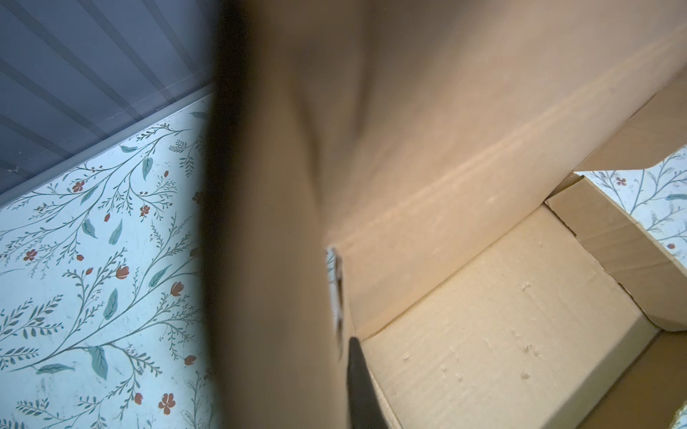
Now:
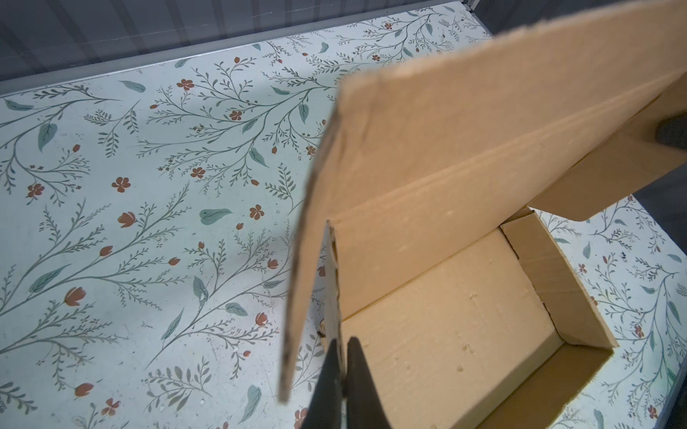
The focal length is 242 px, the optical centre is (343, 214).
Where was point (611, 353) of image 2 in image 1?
out of view
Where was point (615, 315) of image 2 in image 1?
out of view
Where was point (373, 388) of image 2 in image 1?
on the gripper
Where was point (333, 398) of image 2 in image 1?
on the gripper
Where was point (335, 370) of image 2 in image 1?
on the gripper
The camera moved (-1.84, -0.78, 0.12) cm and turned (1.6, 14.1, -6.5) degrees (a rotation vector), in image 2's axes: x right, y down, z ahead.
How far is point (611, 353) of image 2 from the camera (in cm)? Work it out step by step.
Same point in image 1: out of view, so can't triangulate
Estimated depth ≈ 24.8 cm
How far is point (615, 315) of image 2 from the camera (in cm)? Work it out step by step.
Same point in image 1: out of view, so can't triangulate
Estimated depth ≈ 34.7 cm
